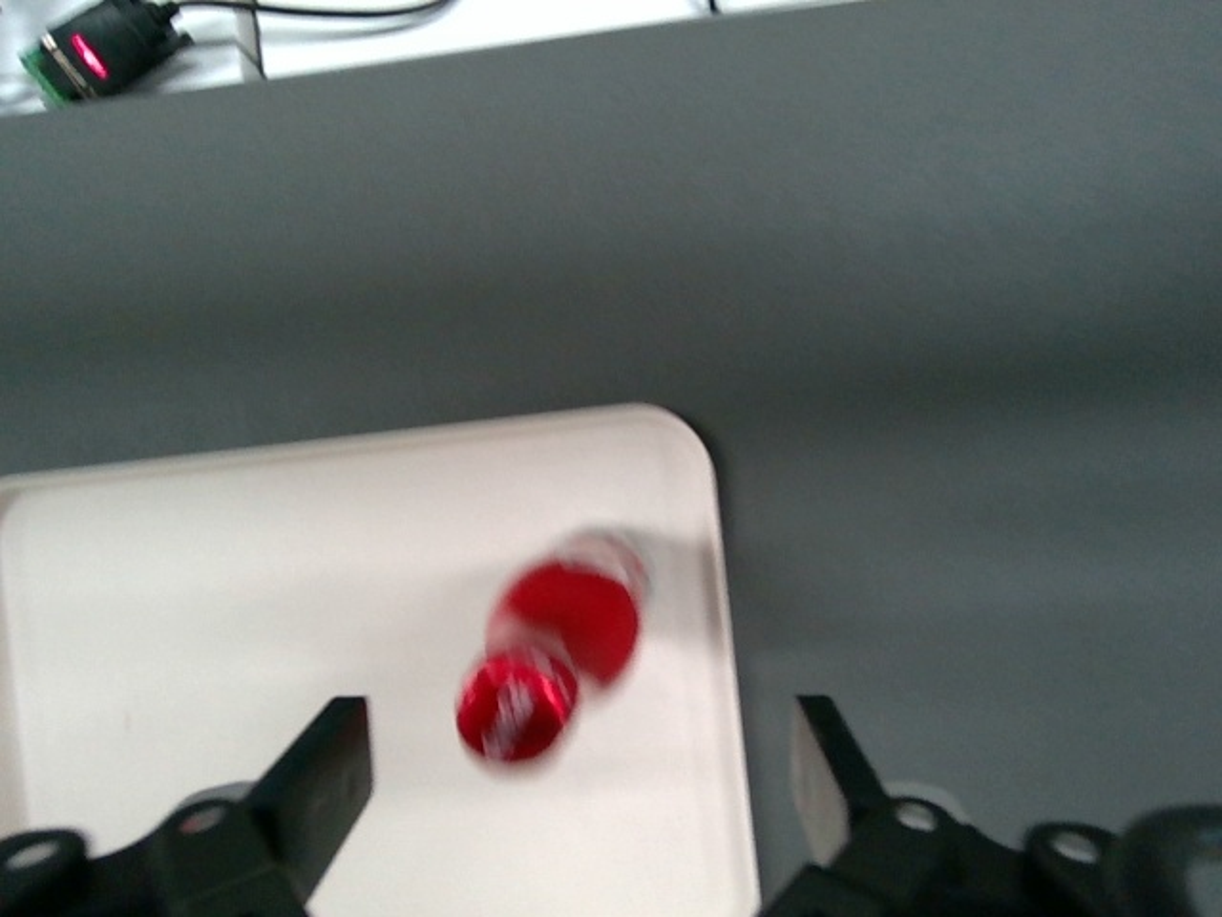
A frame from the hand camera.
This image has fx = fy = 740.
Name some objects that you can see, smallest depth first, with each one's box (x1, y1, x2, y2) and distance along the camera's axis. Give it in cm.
- red bottle: [456, 531, 647, 762]; 22.0 cm
- black cable connector: [23, 0, 191, 105]; 35.6 cm
- white tray: [0, 407, 758, 917]; 36.8 cm

